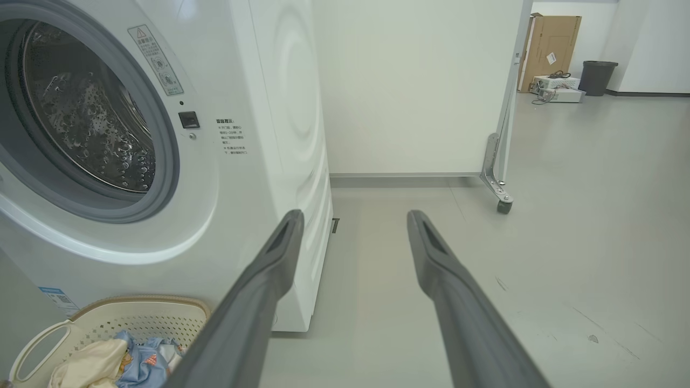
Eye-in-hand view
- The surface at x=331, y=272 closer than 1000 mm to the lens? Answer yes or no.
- yes
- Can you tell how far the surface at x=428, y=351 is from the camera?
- 515 mm
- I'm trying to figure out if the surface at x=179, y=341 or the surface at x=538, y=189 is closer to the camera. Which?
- the surface at x=179, y=341
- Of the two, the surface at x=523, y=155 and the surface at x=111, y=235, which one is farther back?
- the surface at x=523, y=155
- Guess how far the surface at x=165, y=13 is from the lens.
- 254 mm
